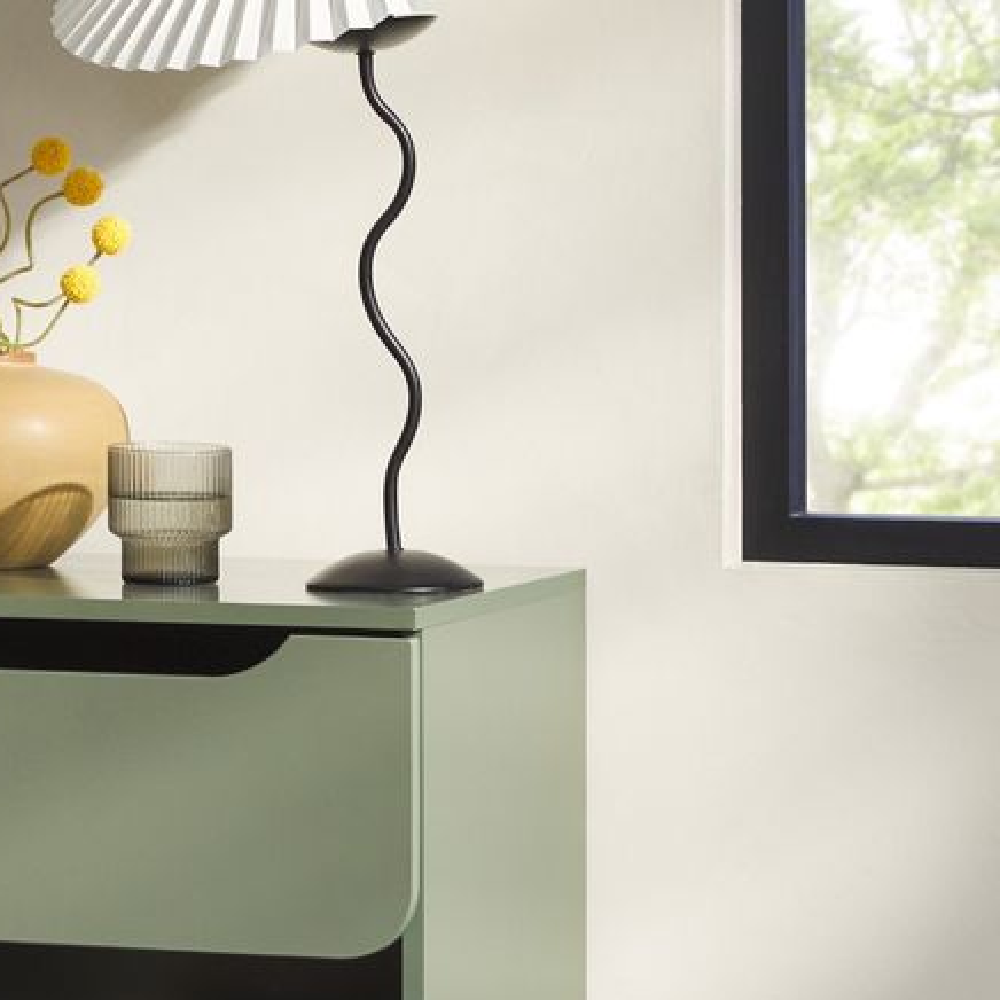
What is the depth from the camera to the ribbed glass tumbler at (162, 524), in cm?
407.2
